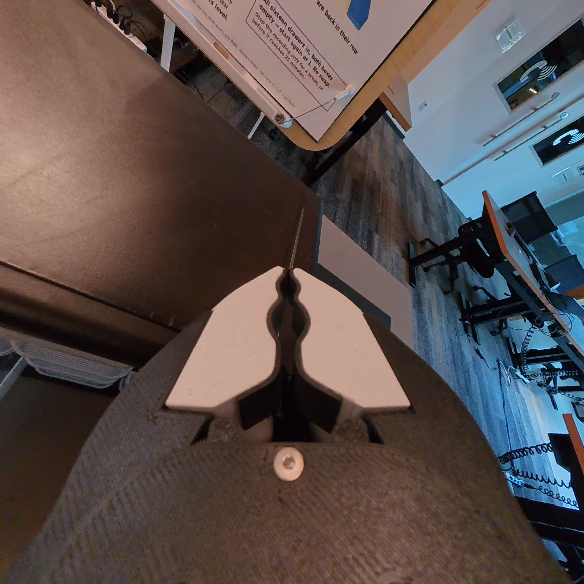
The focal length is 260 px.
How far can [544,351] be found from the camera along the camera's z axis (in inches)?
126.29

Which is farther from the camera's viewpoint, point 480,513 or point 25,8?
point 25,8

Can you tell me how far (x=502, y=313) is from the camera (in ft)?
9.206

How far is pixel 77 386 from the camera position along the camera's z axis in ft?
0.775

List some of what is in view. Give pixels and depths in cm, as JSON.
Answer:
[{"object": "dark tabletop", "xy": [132, 181], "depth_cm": 11.3}, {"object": "white instruction board", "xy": [297, 33], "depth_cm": 27.5}]

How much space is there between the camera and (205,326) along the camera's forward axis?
0.088m

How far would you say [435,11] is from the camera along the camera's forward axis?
25.9 centimetres

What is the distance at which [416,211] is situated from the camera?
323.9 cm

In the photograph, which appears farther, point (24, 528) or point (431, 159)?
point (431, 159)

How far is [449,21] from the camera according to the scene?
3.296 m

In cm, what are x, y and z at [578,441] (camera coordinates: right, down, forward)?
(119.6, 62.4, 110.1)

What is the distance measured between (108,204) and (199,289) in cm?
5.0

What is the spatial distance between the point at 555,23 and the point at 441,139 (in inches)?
55.19

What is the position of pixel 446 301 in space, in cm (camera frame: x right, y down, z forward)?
(164.9, 10.0, 277.7)

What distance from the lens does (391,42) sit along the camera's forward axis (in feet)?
0.903

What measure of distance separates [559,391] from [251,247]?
5.321 metres

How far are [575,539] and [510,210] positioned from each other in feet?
8.270

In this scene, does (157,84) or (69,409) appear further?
(69,409)
